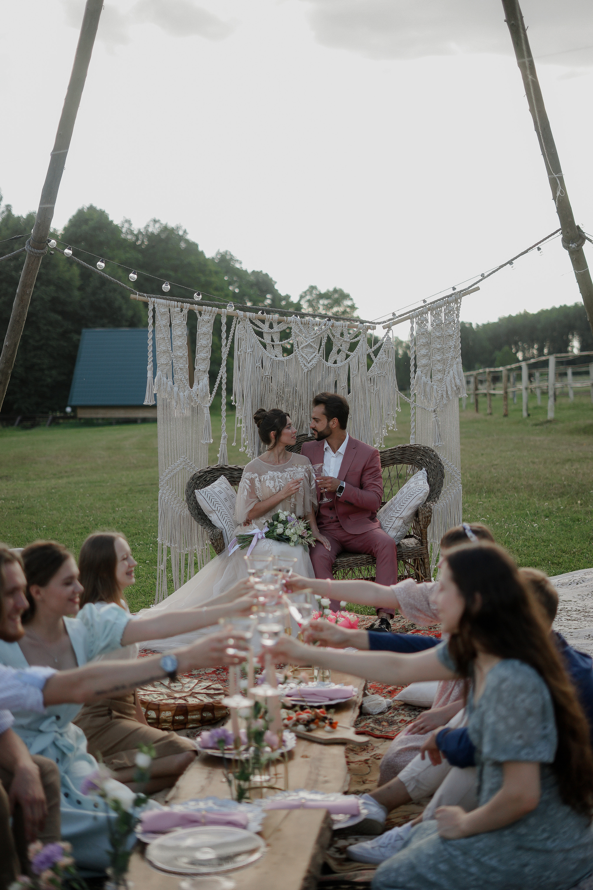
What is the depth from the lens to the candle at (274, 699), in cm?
351.7
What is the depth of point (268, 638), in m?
2.987
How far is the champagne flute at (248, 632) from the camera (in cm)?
292.9
